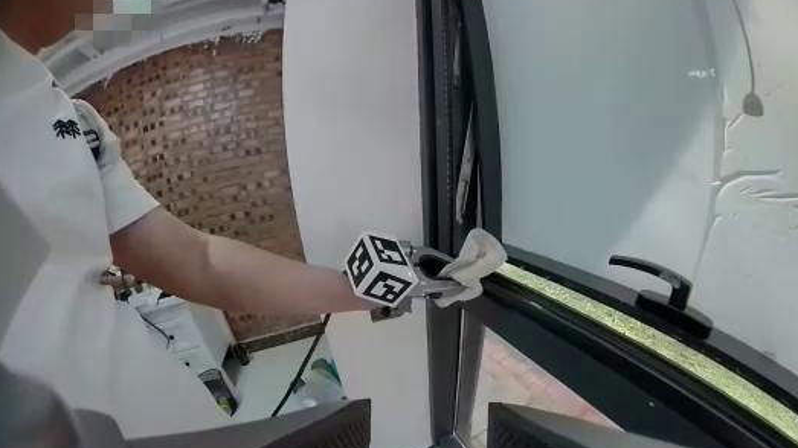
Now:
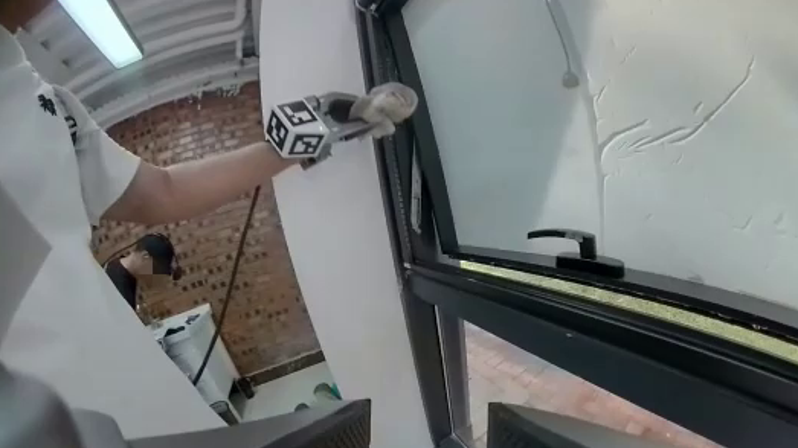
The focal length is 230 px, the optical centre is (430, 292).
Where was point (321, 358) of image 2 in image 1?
[321, 331]
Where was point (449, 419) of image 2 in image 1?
[452, 418]
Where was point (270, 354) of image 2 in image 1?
[269, 321]
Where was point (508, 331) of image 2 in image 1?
[570, 374]
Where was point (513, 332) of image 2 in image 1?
[576, 378]
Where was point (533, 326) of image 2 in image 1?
[607, 381]
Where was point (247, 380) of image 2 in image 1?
[243, 346]
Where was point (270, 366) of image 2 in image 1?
[268, 334]
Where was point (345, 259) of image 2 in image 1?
hidden
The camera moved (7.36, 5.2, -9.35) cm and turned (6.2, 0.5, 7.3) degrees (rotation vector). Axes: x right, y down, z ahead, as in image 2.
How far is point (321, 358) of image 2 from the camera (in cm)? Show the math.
Match in image 1: (321, 331)
Lens distortion: too large to triangulate
Estimated depth ≈ 176.5 cm
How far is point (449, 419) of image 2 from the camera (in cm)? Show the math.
Match in image 1: (452, 418)
Lens distortion: too large to triangulate
Estimated depth ≈ 87.4 cm
